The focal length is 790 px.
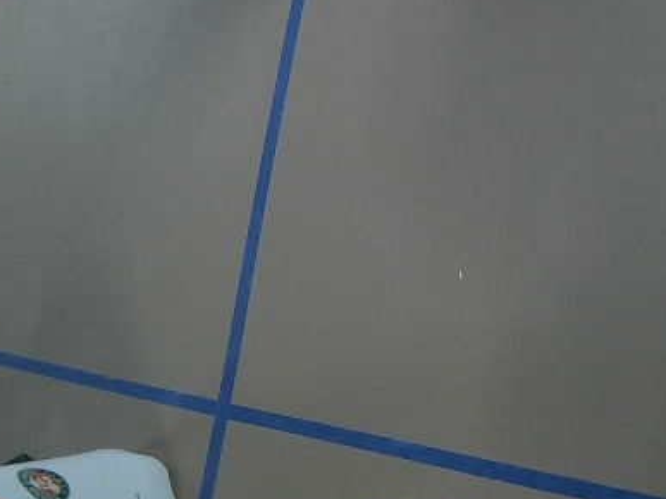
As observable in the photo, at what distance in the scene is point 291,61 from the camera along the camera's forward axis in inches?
21.89

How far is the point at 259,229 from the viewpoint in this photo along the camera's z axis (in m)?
0.54

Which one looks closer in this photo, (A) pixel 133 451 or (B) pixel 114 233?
(A) pixel 133 451

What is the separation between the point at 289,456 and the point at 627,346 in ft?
0.70

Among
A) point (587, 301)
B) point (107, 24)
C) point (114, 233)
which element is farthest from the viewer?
point (107, 24)

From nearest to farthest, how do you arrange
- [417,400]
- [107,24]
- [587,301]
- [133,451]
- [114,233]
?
1. [587,301]
2. [417,400]
3. [133,451]
4. [114,233]
5. [107,24]

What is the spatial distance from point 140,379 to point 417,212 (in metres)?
0.23

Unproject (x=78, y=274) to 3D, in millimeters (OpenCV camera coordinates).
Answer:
(-190, 19, 601)

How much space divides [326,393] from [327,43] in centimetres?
23.7

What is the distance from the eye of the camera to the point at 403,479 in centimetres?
46.6

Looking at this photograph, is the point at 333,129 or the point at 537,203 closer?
the point at 537,203

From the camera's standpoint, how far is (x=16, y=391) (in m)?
0.61

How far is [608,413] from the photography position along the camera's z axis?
42.6cm

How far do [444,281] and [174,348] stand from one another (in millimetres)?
198

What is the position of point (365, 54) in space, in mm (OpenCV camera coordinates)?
(22, -132, 532)

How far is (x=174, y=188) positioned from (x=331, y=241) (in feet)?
0.45

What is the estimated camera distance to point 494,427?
450 millimetres

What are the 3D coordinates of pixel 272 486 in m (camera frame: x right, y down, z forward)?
(-0.038, 0.148, 0.501)

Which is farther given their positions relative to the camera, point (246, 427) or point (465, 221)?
point (246, 427)

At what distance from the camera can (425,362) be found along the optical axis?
0.47m

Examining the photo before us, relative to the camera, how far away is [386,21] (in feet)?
1.74

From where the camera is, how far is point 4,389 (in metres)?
0.61

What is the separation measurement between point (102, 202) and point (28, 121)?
114mm
